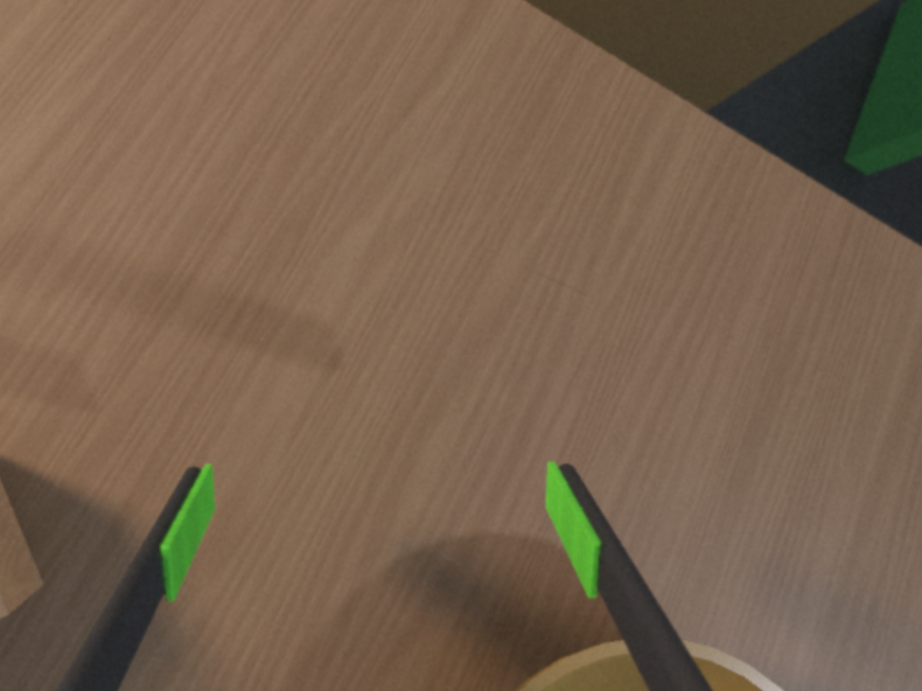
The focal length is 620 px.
### Quick check: the spot at pixel x=454, y=623 or the spot at pixel x=452, y=107, which is closer to the claw?
1. the spot at pixel x=452, y=107
2. the spot at pixel x=454, y=623
2

